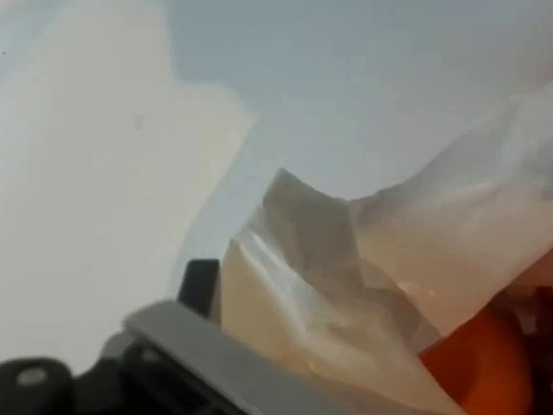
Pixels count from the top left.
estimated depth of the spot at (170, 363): 0.107 meters
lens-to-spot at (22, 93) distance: 0.250 meters
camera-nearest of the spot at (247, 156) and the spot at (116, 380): the spot at (116, 380)
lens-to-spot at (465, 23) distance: 0.222 meters
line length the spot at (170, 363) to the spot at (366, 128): 0.161 meters
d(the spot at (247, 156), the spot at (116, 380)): 0.160 meters
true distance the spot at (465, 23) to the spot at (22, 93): 0.156 meters
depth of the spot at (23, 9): 0.228 meters
